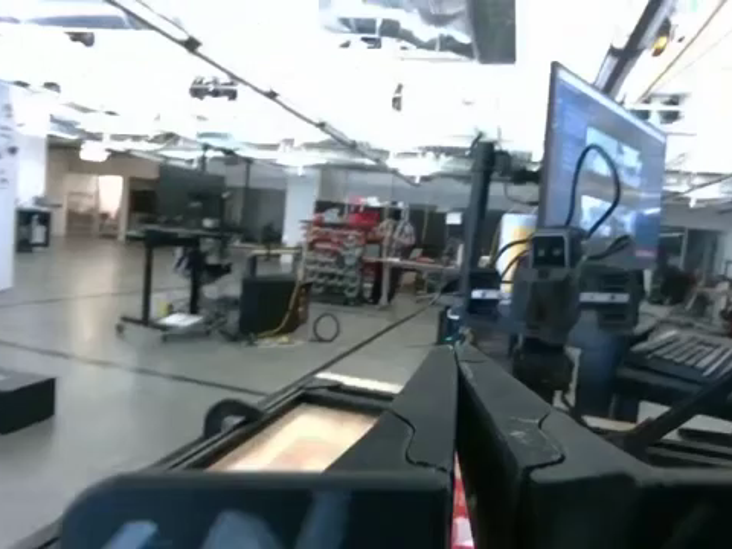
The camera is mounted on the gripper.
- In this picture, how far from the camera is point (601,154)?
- Depth: 111.4 cm.
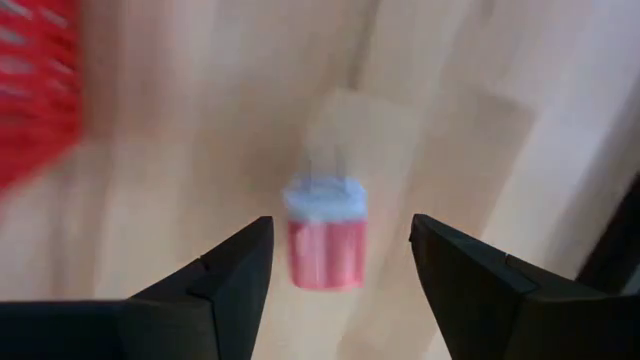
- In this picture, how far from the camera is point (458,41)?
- Depth: 12.7 cm.
